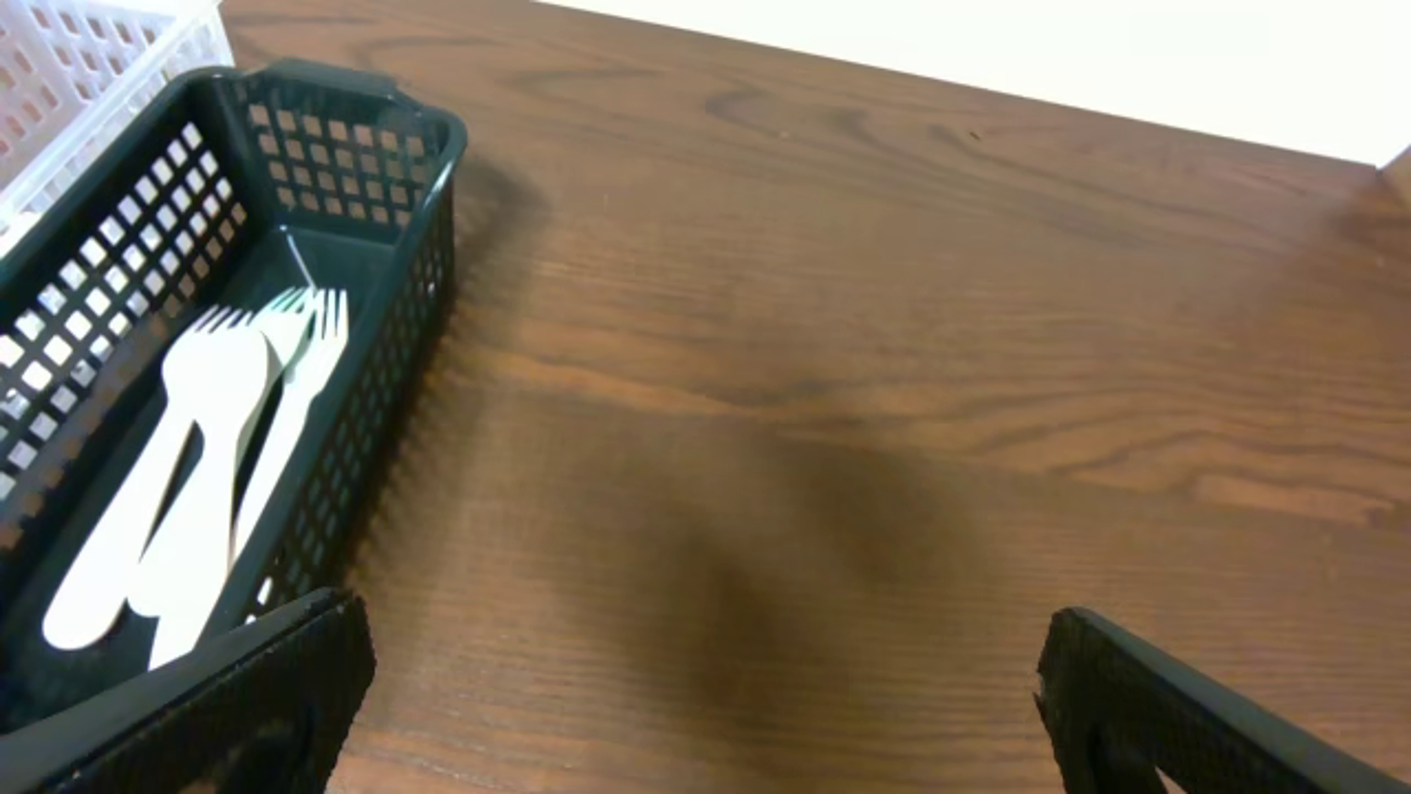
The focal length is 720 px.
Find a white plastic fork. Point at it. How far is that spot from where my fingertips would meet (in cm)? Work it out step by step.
Where the fingertips would meet: at (697, 656), depth: about 9.5 cm
White plastic fork: at (84, 605), depth: about 25.8 cm
Ahead = object depth - fingertip depth = 25.8 - 9.5 = 16.3 cm
Right of the fingertips: about -22.3 cm
Down from the fingertips: about 4.2 cm
Straight-line distance = sqrt(ahead^2 + right^2 + down^2) = sqrt(16.3^2 + (-22.3)^2 + 4.2^2) = 27.9 cm
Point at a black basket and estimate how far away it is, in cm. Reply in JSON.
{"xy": [281, 166], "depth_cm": 34.7}
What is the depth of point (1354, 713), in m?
0.319
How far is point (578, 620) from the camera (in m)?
0.292
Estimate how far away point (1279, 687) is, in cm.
32.1
